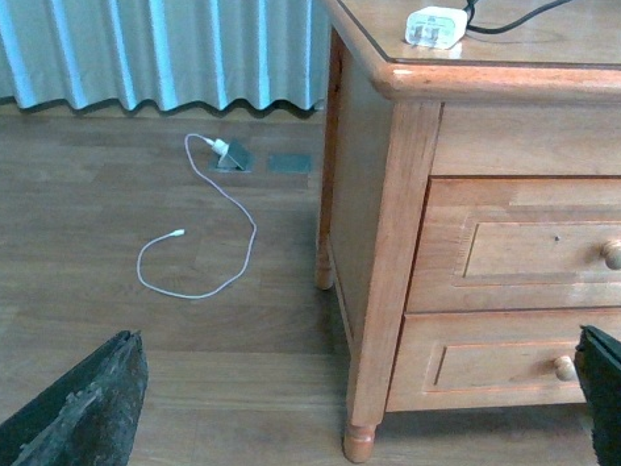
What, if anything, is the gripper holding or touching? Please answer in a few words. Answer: Nothing at all.
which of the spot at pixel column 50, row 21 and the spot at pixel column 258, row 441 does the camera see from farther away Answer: The spot at pixel column 50, row 21
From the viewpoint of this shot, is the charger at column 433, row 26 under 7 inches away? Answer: Nope
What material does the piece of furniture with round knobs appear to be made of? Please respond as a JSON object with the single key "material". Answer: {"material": "wood"}
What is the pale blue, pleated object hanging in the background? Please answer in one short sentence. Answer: It is a curtain.
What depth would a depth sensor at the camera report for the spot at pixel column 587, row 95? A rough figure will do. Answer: ~15 inches
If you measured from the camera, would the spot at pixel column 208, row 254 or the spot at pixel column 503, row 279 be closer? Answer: The spot at pixel column 503, row 279
